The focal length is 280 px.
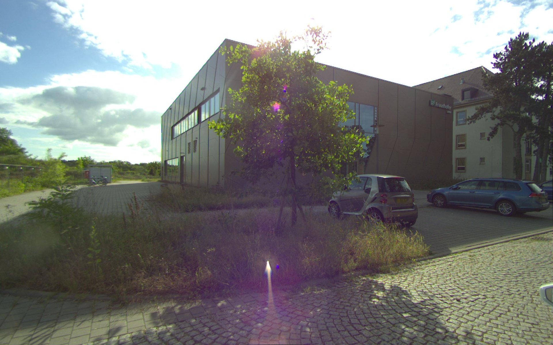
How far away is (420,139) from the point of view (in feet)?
98.8

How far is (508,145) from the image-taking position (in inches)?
1584

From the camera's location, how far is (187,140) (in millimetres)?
28319

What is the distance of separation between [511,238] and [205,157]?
63.8 ft

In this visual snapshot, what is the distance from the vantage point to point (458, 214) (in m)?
10.8

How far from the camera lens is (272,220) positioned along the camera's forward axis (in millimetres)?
7364

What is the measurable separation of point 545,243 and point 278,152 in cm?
653

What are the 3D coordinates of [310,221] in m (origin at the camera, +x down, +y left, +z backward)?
(1.07, -0.77, -6.73)

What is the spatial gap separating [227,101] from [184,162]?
968 inches

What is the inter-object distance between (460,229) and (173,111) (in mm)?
33681

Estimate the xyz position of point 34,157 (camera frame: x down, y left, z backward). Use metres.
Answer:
(-3.24, 47.05, -54.58)

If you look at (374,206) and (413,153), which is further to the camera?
(413,153)

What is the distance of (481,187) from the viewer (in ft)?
40.3

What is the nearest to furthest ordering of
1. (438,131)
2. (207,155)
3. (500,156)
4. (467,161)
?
1. (207,155)
2. (438,131)
3. (500,156)
4. (467,161)

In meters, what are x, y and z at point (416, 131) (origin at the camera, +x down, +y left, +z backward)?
(-4.38, -14.42, -29.67)

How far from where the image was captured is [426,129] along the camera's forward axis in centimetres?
3054

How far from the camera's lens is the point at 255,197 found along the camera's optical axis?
12.1 metres

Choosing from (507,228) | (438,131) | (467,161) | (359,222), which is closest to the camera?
(359,222)

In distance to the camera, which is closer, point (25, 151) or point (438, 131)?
point (438, 131)

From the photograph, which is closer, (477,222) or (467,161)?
(477,222)

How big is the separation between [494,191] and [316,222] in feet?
29.3

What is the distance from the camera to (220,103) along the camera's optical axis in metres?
6.43

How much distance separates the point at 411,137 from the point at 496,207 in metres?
18.8
